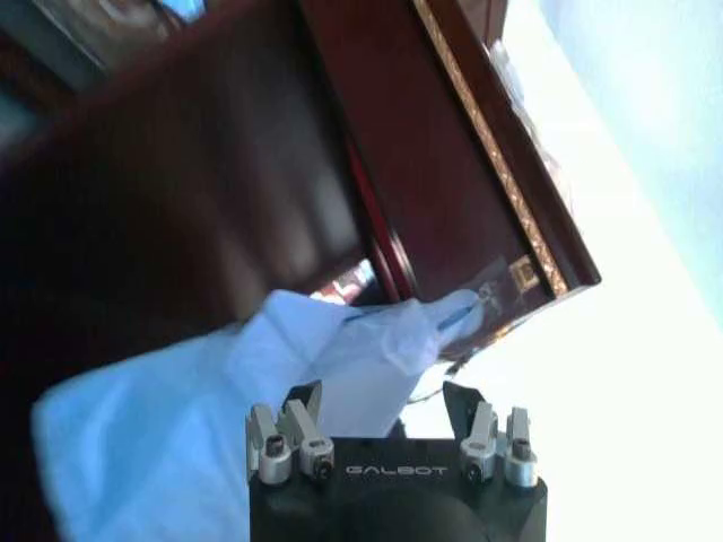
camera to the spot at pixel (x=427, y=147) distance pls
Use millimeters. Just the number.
436
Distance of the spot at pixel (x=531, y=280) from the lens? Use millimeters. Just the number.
402
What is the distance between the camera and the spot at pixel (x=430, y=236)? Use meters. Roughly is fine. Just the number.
0.42
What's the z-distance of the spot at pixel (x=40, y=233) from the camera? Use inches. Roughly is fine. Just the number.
20
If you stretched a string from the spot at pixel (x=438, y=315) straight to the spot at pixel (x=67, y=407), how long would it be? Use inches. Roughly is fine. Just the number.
15
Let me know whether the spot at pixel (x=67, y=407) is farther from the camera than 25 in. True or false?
false
